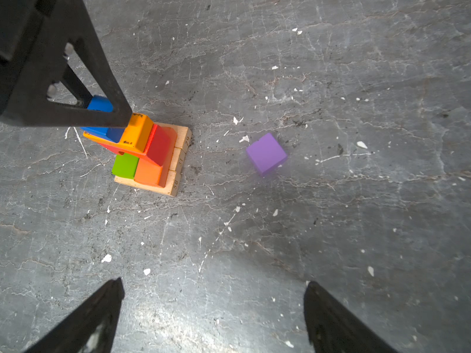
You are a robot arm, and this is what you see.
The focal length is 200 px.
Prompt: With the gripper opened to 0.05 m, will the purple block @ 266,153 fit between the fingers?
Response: Yes.

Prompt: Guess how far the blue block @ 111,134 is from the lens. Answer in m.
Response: The camera is 0.159 m from the blue block @ 111,134.

